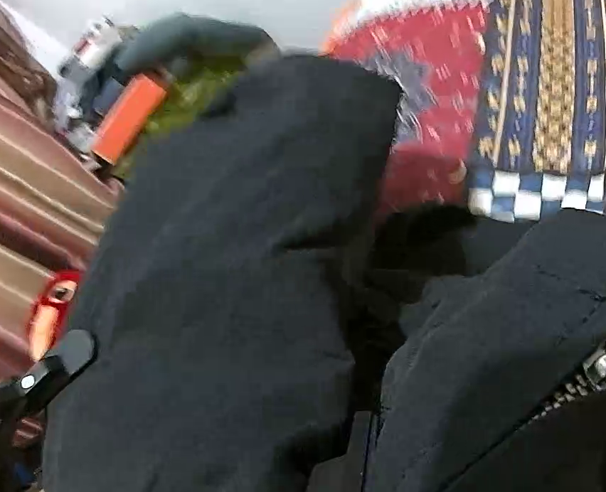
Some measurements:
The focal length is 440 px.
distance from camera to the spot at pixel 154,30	113.5 cm.
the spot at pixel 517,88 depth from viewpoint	23.5 cm.
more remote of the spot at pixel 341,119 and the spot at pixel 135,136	The spot at pixel 135,136.
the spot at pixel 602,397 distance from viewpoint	5.6 cm.
